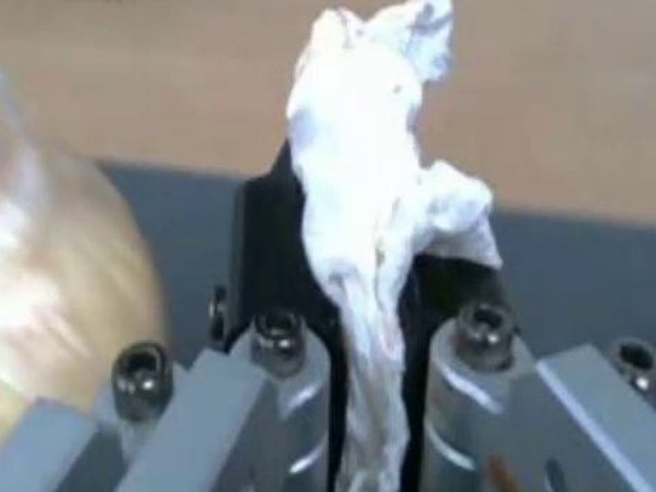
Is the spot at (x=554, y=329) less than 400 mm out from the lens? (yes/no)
Yes.
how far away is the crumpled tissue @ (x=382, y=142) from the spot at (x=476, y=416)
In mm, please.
38 mm.
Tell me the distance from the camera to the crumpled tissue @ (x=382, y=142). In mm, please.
117 mm.
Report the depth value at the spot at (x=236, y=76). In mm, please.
335 mm.
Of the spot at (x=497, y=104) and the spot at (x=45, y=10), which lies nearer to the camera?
The spot at (x=497, y=104).
